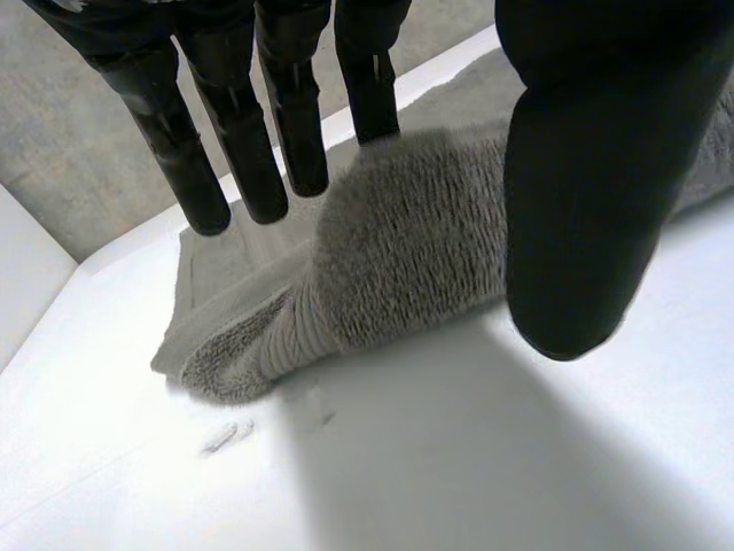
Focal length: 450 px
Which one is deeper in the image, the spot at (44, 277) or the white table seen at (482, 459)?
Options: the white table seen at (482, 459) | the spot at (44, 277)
the spot at (44, 277)
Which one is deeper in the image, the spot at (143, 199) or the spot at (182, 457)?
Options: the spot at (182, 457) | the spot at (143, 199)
the spot at (143, 199)
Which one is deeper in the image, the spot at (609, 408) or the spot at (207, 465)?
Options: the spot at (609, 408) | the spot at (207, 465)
the spot at (207, 465)
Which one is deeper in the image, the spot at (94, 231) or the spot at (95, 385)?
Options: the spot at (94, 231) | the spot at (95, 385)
the spot at (94, 231)
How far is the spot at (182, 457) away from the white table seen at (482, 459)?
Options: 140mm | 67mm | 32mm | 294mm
140mm
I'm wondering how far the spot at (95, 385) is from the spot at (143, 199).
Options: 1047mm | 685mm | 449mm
449mm
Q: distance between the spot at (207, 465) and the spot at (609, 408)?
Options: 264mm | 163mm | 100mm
163mm
